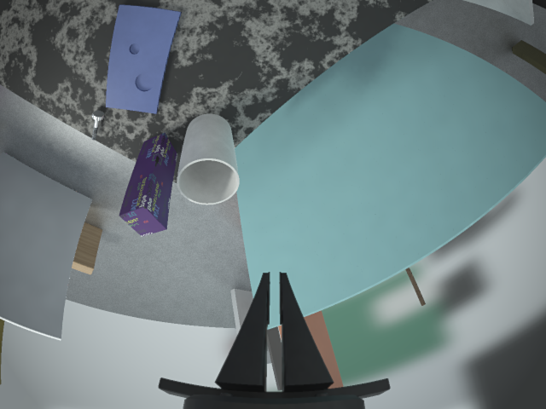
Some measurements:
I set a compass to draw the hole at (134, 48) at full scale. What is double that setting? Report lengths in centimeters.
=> 2
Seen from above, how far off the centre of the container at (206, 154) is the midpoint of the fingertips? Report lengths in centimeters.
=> 16
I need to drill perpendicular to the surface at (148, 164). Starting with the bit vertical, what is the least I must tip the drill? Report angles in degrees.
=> 90
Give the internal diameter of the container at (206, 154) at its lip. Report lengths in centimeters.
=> 11
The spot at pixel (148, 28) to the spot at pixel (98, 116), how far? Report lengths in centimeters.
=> 21
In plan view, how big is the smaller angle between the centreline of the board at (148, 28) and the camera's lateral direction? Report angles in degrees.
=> 66
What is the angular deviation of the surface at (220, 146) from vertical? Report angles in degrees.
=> 1
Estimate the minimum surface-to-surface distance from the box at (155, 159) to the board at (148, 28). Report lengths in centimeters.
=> 6
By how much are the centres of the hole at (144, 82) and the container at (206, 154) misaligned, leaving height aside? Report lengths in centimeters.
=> 19
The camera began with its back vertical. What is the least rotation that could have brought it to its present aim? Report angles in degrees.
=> 39
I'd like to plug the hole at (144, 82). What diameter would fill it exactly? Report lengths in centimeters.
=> 4
